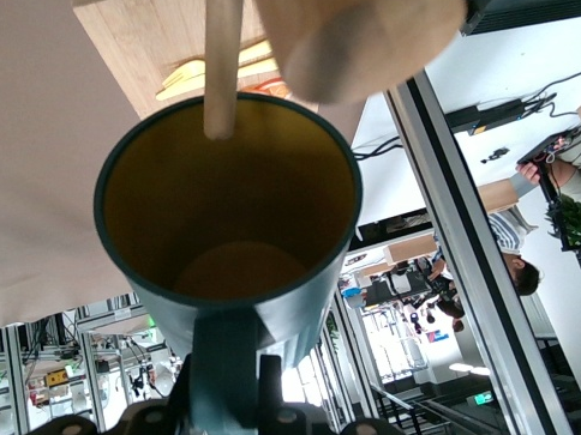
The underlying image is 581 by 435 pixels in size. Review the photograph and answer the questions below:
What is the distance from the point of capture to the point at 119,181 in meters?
0.15

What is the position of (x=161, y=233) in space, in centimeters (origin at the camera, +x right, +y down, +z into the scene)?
(-5.1, 0.6, 18.2)

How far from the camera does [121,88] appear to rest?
1.630ft

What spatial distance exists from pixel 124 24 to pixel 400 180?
0.99 meters

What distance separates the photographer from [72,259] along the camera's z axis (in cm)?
107.5

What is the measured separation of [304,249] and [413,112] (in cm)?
35.0

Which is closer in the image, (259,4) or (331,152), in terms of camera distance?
(259,4)

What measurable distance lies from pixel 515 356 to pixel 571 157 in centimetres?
146.6

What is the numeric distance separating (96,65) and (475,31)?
16.70 inches

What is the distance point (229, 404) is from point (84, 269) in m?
1.19

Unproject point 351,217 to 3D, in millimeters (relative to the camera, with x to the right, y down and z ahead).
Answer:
(18, 0, 144)

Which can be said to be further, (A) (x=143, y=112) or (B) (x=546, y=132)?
(B) (x=546, y=132)

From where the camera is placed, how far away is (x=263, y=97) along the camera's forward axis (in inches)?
6.26

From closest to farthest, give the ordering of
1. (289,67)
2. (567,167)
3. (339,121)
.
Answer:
(289,67), (339,121), (567,167)

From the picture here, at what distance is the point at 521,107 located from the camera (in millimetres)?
964

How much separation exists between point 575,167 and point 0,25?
5.955 ft

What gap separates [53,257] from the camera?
102.2 centimetres

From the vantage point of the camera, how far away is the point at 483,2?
0.52 m

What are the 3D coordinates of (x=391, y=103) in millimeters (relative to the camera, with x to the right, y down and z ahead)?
(112, -127, 528)

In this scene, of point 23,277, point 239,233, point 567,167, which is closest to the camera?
point 239,233

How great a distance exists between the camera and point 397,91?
0.51m

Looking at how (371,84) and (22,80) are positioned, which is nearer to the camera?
(371,84)

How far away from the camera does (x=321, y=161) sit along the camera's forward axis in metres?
0.17
